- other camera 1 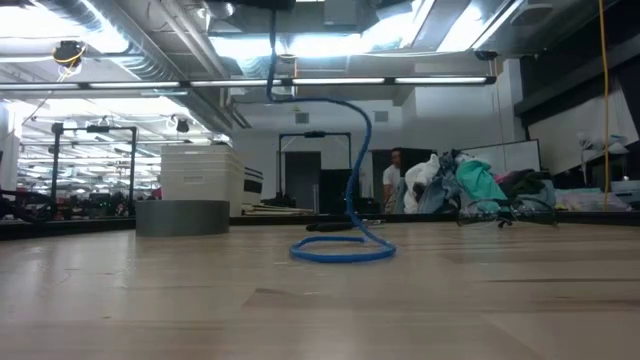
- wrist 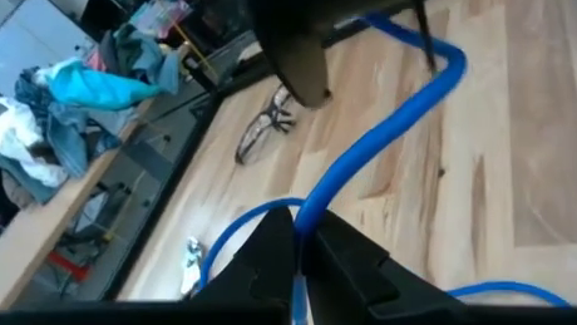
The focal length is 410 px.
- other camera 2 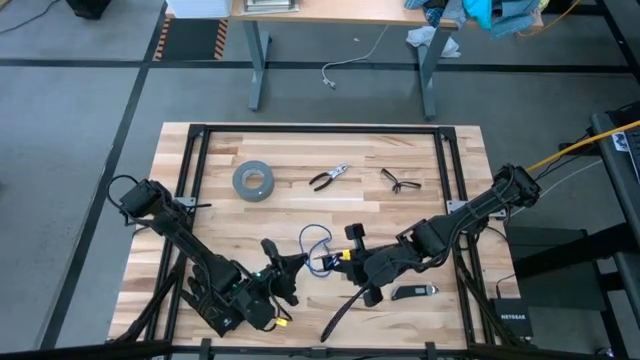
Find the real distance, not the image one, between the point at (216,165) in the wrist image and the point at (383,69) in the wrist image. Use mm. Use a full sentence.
The estimated distance from the point at (383,69) in the wrist image to the point at (216,165) in the wrist image is 286 mm.
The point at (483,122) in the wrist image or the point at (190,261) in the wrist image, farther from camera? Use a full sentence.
Out of the point at (483,122) in the wrist image and the point at (190,261) in the wrist image, the one further from the camera is the point at (190,261) in the wrist image.
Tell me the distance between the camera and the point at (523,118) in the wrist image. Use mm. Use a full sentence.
Measured from the camera, the point at (523,118) in the wrist image is 320 mm away.
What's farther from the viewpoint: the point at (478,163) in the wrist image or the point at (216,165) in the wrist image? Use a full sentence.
Of the pair the point at (478,163) in the wrist image and the point at (216,165) in the wrist image, the one farther out is the point at (216,165) in the wrist image.
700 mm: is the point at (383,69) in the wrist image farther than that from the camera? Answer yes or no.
No.
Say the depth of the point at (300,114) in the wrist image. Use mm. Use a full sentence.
The point at (300,114) in the wrist image lies at roughly 549 mm from the camera.
